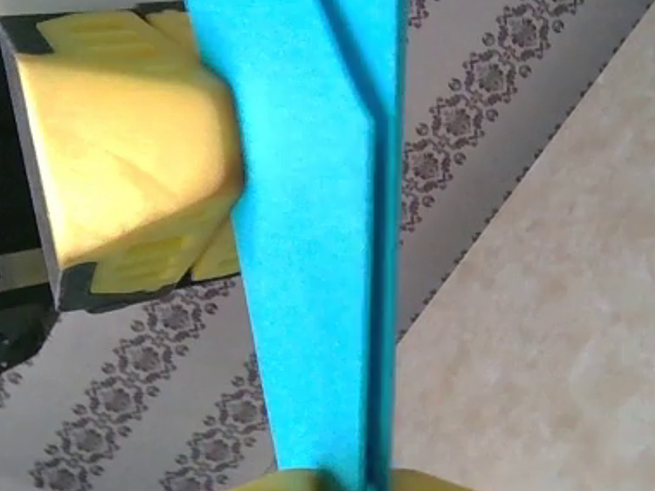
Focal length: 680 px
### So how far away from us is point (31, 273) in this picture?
Around 6.6 in.

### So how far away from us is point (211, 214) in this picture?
Around 3.9 in.

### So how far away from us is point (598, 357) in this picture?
Around 18.8 in.

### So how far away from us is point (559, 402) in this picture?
Around 19.1 in.

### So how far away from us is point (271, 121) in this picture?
Around 3.3 in.

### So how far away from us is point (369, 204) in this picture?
Around 2.7 in.

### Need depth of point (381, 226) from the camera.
It's roughly 2.7 in from the lens.

